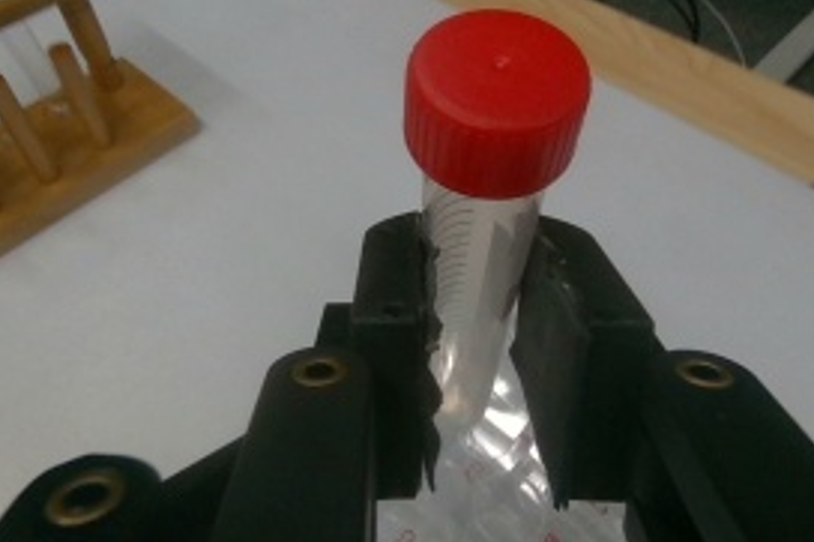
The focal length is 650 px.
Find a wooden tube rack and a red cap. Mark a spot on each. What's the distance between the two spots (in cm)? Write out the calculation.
Wooden tube rack: at (112, 121), depth ≈ 32.4 cm
Red cap: at (495, 73), depth ≈ 5.8 cm
Gap across the image ≈ 16.2 cm
Depth gap = 32.4 − 5.8 = 26.6 cm
Total distance = √(gap across the image² + depth gap²) = √(16.2² + 26.6²) = 31.1 cm
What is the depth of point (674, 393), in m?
0.067
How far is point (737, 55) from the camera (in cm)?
138.9
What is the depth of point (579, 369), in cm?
7.4
